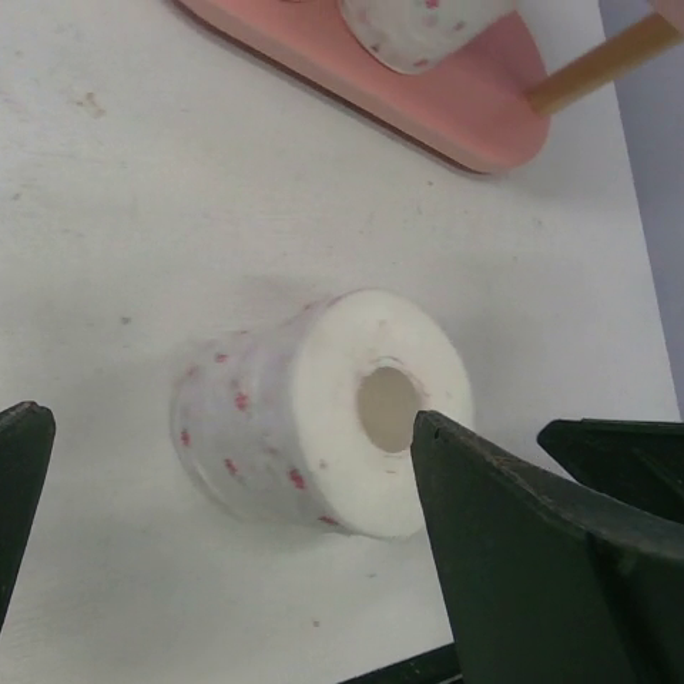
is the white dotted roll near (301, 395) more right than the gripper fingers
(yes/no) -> Yes
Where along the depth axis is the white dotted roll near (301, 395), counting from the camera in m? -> Around 0.251 m
